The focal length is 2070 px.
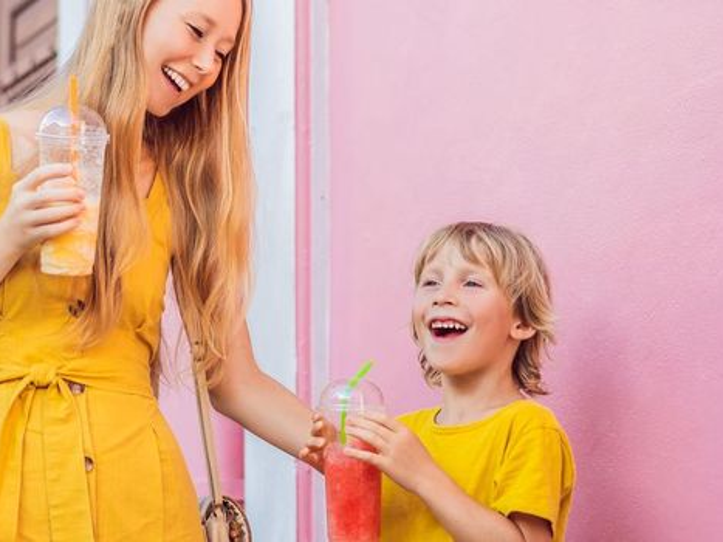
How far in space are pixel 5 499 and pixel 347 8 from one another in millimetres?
1879

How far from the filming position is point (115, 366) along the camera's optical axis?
2250mm

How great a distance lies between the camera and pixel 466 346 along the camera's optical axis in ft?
9.21

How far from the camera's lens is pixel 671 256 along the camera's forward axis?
287 cm

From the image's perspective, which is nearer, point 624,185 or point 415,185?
point 624,185

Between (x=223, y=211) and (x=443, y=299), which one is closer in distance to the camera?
(x=223, y=211)

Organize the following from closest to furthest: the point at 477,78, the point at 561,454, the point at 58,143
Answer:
the point at 58,143 < the point at 561,454 < the point at 477,78

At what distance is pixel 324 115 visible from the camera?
387 centimetres

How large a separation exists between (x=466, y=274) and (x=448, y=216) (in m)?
0.60

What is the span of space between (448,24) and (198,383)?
120 centimetres

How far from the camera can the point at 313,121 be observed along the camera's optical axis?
3.87m

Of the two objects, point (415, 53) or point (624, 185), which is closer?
point (624, 185)

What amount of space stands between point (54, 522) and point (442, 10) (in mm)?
1608

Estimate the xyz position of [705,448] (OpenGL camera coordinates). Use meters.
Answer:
(0.45, -0.23, -2.77)

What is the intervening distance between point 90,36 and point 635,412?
3.38 ft

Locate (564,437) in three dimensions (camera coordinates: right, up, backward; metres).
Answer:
(0.27, -0.22, -2.74)

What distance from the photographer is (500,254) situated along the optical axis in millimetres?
2824

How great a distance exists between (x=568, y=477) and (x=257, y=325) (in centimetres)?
130

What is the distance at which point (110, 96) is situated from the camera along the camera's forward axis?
2.25 m

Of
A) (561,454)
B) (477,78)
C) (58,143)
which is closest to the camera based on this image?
(58,143)

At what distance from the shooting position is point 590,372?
119 inches

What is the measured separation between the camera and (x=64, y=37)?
4.91m

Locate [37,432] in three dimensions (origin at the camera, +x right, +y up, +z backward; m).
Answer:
(-0.34, -0.17, -2.18)
